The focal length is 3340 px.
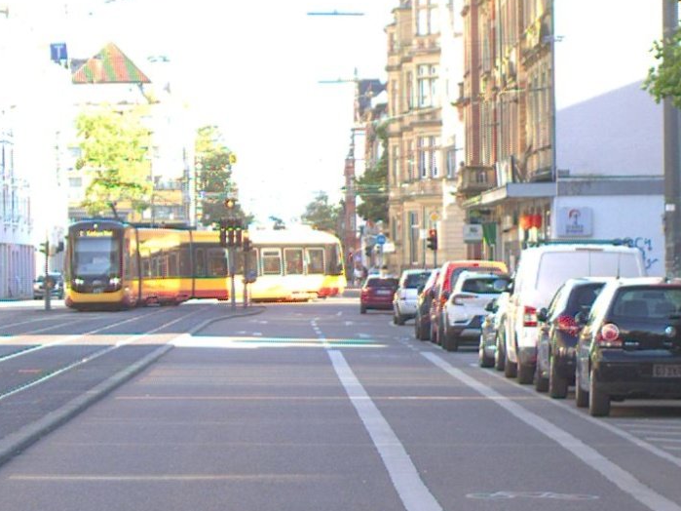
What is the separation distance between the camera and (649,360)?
115 ft

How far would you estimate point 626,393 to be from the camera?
116 ft

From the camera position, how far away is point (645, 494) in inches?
916

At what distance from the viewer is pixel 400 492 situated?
23241mm
